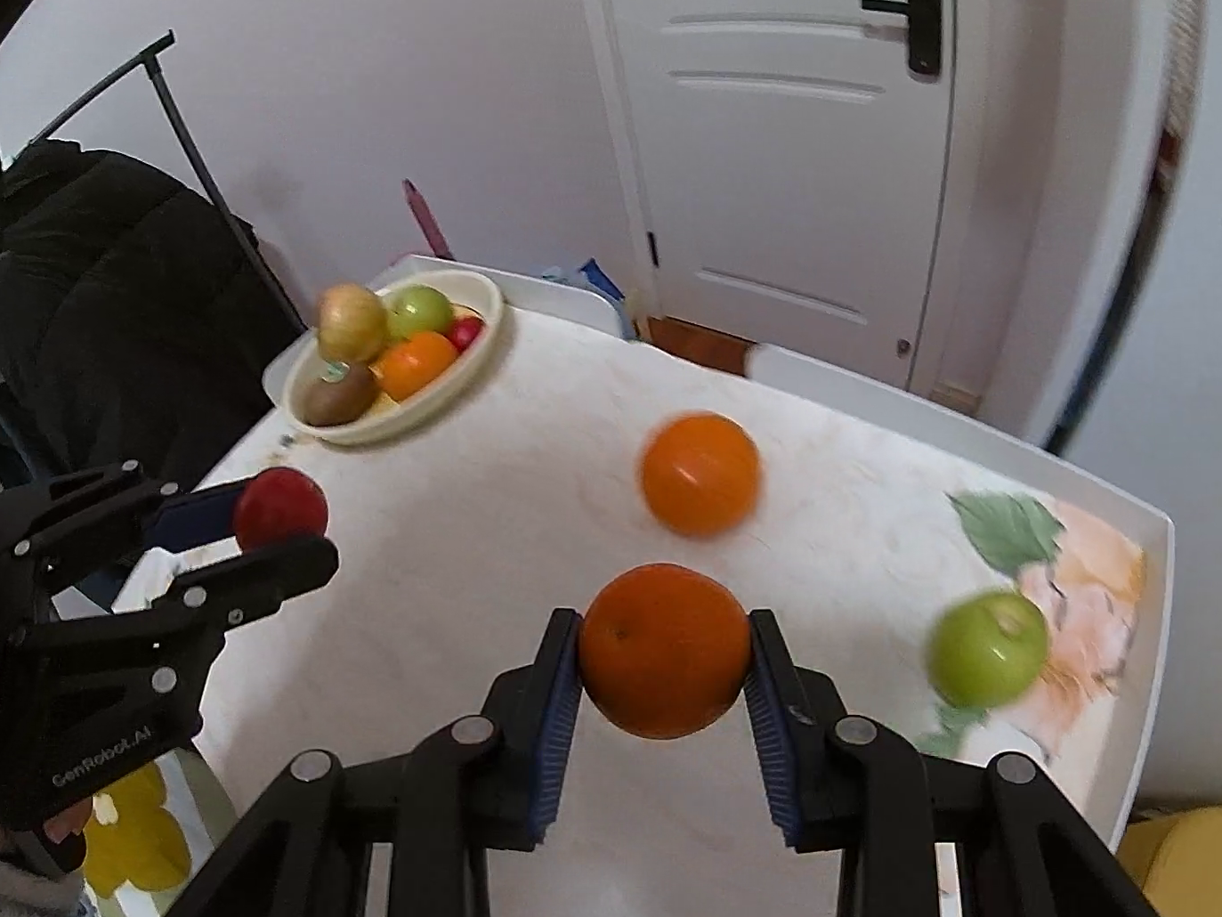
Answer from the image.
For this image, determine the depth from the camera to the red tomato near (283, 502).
12.7 cm.
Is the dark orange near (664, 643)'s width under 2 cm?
No.
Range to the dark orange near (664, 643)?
9.4 cm.
